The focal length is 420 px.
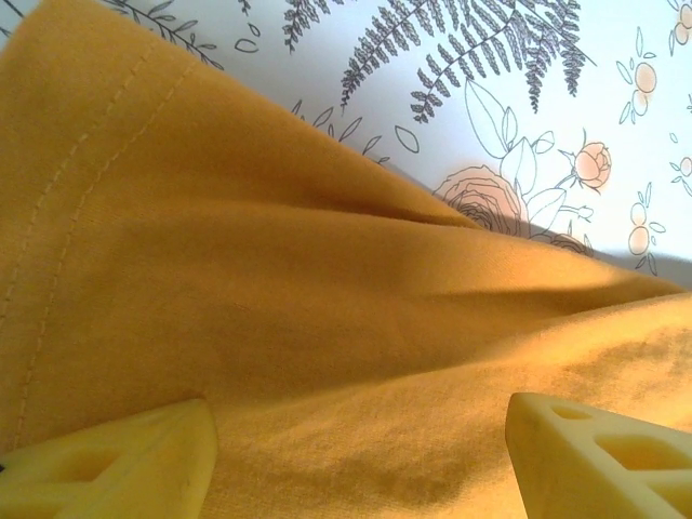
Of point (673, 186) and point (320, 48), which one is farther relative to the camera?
point (673, 186)

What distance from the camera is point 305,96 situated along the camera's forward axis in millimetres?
102

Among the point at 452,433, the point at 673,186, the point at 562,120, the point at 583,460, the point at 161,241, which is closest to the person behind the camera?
the point at 583,460

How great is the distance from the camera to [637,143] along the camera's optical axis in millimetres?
157

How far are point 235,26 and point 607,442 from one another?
0.364 feet

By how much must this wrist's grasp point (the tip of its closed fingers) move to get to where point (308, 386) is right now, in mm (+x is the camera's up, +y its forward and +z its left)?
(5, 3, 11)

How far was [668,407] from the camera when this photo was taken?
0.148m

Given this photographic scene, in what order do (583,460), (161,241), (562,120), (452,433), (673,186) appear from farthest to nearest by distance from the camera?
(673,186) → (562,120) → (452,433) → (161,241) → (583,460)

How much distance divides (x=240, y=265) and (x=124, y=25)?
0.051 metres

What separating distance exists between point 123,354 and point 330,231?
0.050m

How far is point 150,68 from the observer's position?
82mm

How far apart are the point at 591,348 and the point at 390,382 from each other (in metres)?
0.073

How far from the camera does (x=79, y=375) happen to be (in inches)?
3.11

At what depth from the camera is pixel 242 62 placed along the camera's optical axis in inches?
3.75

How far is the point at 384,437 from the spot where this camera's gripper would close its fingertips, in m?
0.015

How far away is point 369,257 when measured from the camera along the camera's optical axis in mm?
103

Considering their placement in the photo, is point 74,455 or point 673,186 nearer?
point 74,455

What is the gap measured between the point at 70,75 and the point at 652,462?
122 millimetres

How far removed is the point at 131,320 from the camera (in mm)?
83

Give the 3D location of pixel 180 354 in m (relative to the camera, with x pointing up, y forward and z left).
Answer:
(-0.019, 0.086, 0.035)

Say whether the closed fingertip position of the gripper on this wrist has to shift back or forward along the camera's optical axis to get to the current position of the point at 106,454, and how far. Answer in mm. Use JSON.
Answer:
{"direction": "back", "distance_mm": 24}

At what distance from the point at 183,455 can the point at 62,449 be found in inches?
0.81

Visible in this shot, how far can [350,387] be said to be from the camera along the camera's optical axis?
100mm

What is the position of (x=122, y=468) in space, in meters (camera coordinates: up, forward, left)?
(-0.032, 0.064, 0.035)

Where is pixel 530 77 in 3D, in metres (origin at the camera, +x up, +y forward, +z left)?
(0.058, 0.133, -0.057)

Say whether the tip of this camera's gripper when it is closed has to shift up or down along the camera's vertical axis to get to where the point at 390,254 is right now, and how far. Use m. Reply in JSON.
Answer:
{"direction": "up", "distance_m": 0.036}

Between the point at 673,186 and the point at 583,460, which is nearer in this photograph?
the point at 583,460
